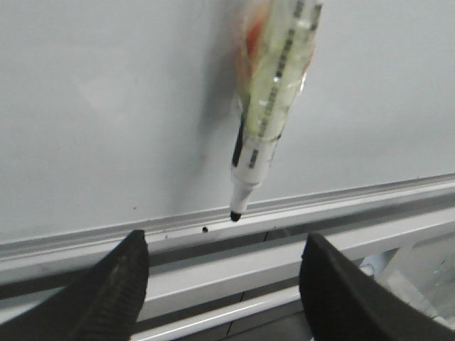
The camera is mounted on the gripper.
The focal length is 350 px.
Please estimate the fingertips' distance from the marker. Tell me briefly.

The distance separating the marker from the fingertips is 6.7 centimeters.

